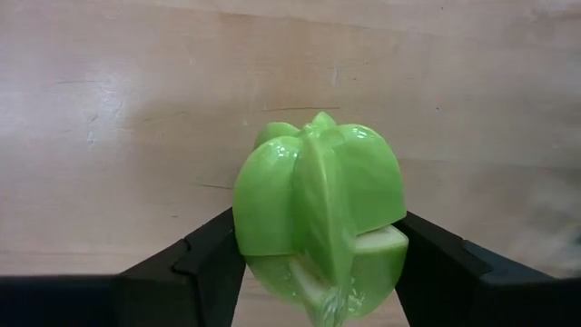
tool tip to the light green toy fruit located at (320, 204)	3.6 cm.
